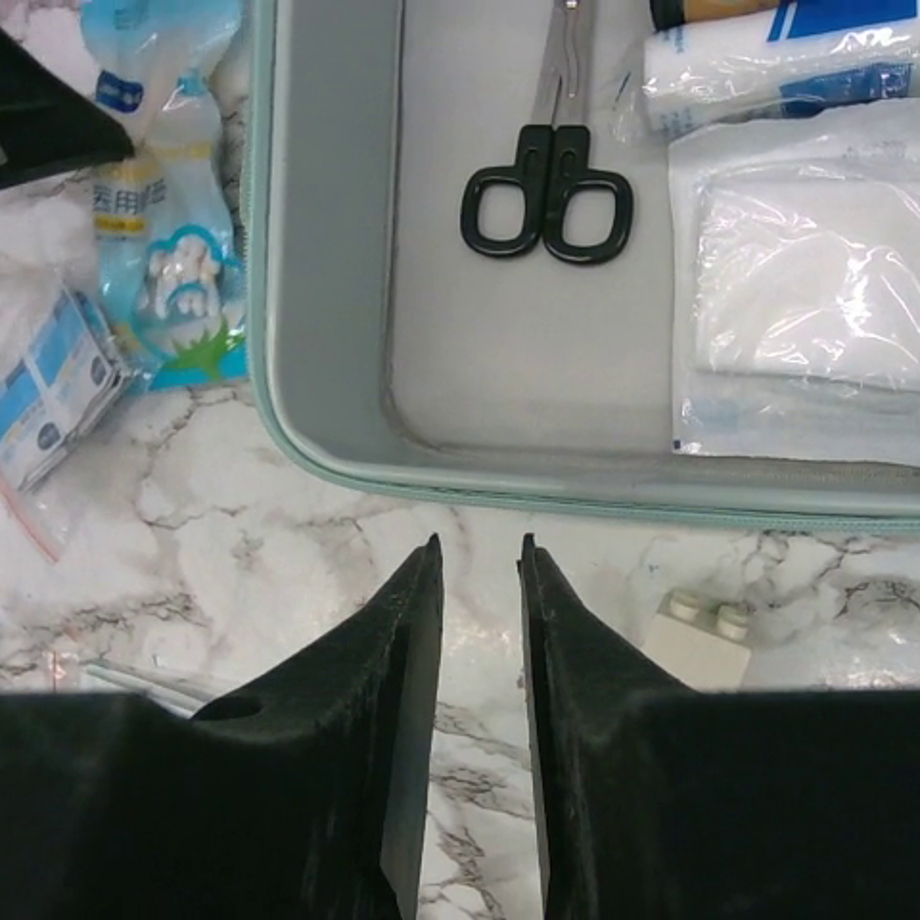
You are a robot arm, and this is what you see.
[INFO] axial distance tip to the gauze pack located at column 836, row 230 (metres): 0.118
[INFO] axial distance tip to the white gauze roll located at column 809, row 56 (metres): 0.150
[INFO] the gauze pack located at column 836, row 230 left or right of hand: right
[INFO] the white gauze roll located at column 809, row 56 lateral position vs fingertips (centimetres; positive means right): 9.5
